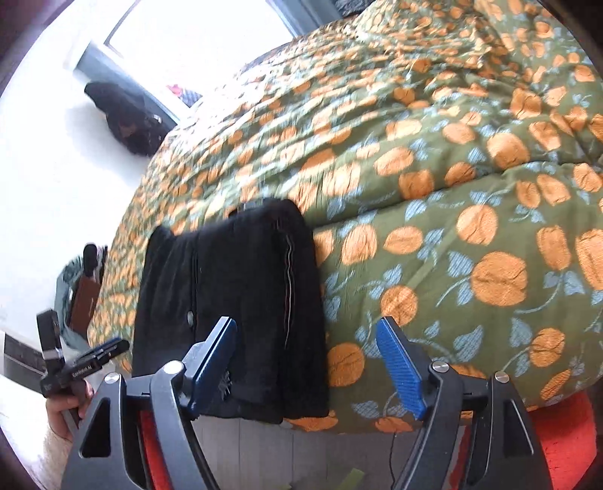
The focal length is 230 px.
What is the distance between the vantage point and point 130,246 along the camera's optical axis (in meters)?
0.579

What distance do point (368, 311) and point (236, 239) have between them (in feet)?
0.402

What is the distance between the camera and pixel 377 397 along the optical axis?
0.132 m

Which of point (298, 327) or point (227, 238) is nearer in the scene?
point (298, 327)

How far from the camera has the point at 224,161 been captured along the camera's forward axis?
1.452 ft

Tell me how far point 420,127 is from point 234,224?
8.74 inches

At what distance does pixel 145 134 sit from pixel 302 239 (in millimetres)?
2586

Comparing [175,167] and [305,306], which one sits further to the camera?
[175,167]

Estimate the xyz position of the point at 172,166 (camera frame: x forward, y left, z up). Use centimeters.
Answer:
(68.1, 47.5, 33.1)

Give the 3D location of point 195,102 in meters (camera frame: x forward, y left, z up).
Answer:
(2.330, 1.476, 2.116)

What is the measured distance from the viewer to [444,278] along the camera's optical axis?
5.30 inches

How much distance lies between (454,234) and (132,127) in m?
2.685

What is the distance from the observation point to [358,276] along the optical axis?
175mm

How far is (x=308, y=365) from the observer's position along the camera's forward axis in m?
0.150

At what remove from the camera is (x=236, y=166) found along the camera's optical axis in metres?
0.406

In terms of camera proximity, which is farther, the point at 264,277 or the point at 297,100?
the point at 297,100

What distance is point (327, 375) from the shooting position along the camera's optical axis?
0.153 m

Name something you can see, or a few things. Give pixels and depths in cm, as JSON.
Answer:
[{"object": "pants", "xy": [241, 302], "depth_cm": 17.7}, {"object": "dark bag", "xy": [128, 121], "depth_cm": 149.9}]
